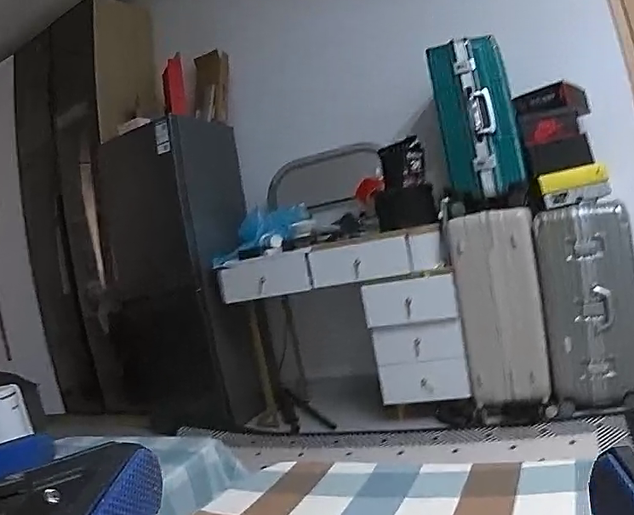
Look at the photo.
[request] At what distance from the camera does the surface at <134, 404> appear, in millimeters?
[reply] 2701mm
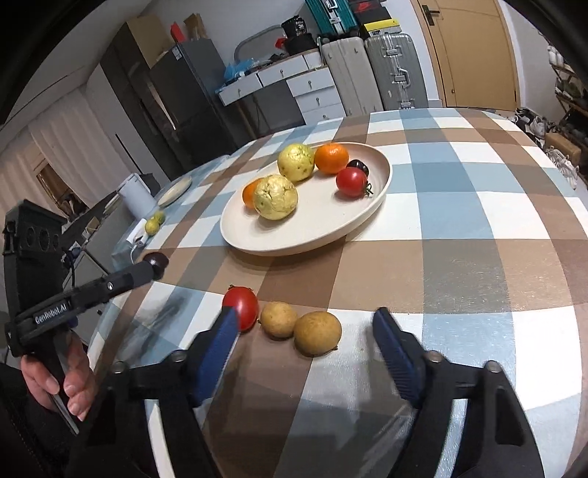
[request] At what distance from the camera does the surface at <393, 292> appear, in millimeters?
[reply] 149mm
